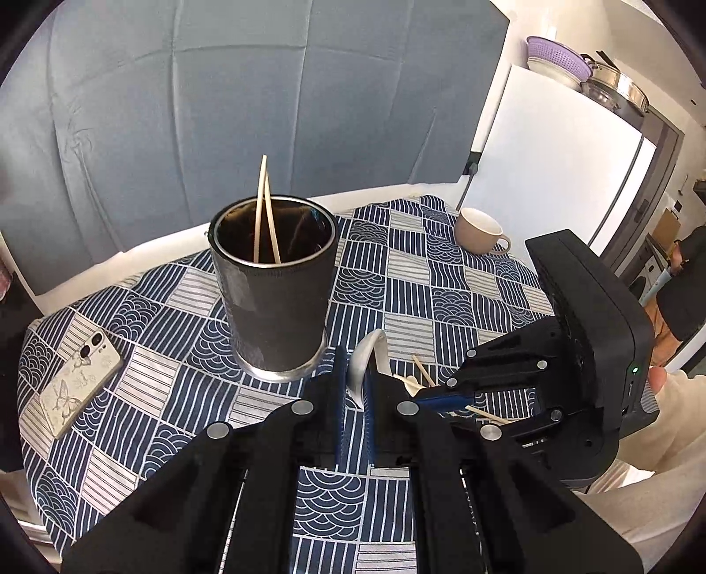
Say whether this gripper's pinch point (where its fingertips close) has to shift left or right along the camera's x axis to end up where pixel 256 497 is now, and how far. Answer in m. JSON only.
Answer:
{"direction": "left", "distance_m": 0.021}

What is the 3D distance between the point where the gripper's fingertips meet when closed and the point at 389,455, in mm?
68

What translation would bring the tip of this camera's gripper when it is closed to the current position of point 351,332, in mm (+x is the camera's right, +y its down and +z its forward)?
(-1, 23, 212)

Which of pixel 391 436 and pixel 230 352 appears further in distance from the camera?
pixel 230 352

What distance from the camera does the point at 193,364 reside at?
265 mm

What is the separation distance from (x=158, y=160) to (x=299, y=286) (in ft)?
1.09

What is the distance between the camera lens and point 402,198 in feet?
2.07

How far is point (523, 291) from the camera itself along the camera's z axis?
0.48 m

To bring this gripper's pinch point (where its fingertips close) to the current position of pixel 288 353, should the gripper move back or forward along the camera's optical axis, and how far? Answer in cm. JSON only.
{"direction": "forward", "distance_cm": 12.2}

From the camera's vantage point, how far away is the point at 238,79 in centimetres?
28.4

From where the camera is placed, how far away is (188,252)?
0.39m

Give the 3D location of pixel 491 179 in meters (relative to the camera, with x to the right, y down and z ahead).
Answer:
(0.468, -0.360, 0.772)

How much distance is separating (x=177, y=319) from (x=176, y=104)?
302 mm

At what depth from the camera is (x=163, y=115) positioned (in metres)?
0.25

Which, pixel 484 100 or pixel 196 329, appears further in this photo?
pixel 484 100

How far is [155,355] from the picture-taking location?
0.26m

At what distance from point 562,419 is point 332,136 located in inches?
20.66

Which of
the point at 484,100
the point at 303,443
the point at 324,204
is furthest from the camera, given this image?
the point at 484,100

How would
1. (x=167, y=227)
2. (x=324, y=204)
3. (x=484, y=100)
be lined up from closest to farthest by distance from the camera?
1. (x=167, y=227)
2. (x=324, y=204)
3. (x=484, y=100)

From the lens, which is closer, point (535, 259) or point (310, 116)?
point (535, 259)

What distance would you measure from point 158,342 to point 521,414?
1.587ft

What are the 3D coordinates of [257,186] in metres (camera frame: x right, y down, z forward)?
(-0.170, -0.180, 0.444)

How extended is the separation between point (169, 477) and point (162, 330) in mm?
308

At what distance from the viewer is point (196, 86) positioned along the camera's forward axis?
255 millimetres

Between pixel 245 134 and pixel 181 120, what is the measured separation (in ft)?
0.36

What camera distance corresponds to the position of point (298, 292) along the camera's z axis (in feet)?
0.65

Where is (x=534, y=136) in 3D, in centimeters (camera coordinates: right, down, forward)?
(54.4, -44.8, 58.0)
